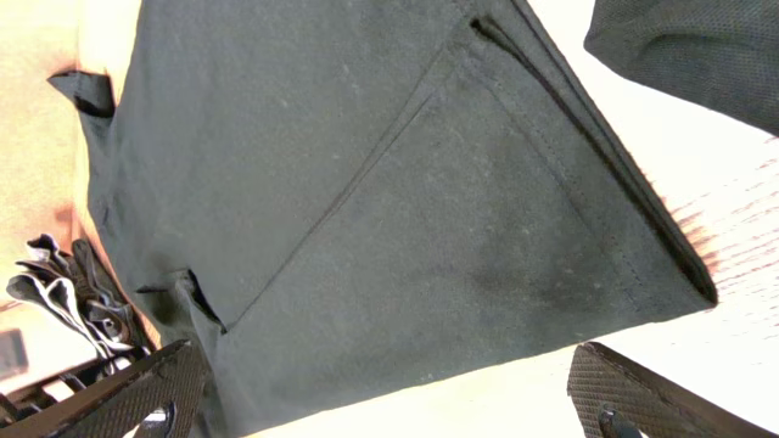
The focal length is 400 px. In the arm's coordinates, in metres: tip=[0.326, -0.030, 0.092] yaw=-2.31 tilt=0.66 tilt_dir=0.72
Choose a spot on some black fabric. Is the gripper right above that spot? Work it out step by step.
Black fabric: at (694, 48)
Going straight down, the gripper lands at: (530, 232)
Error right in the image ≈ 0.042 m
Error up in the image ≈ 0.072 m
Image right, in the arm's axes = (cos(yaw), sin(yaw)) = (cos(-2.31), sin(-2.31)) = (-0.674, -0.739)
Image up, in the arm's axes = (-sin(yaw), cos(yaw)) = (0.739, -0.674)
Move = error right × image right + error up × image up = 0.042 × (-0.674, -0.739) + 0.072 × (0.739, -0.674) = (0.025, -0.080) m
Goal = tip + move = (0.326, -0.030) + (0.025, -0.080) = (0.351, -0.110) m
Length of the move = √(0.025² + (-0.080)²) = 0.084 m
Lined up (within 0.02 m)? 0.084 ≥ 0.02, so no
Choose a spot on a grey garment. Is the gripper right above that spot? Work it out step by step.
Grey garment: at (360, 159)
Going straight down, the gripper lands at: (530, 232)
Error right in the image ≈ -0.098 m
Error up in the image ≈ 0.017 m
Image right, in the arm's axes = (cos(yaw), sin(yaw)) = (cos(-2.31), sin(-2.31)) = (-0.674, -0.739)
Image up, in the arm's axes = (-sin(yaw), cos(yaw)) = (0.739, -0.674)
Move = error right × image right + error up × image up = -0.098 × (-0.674, -0.739) + 0.017 × (0.739, -0.674) = (0.079, 0.061) m
Goal = tip + move = (0.326, -0.030) + (0.079, 0.061) = (0.405, 0.031) m
Length of the move = √(0.079² + 0.061²) = 0.100 m
Lined up (within 0.02 m)? 0.100 ≥ 0.02, so no
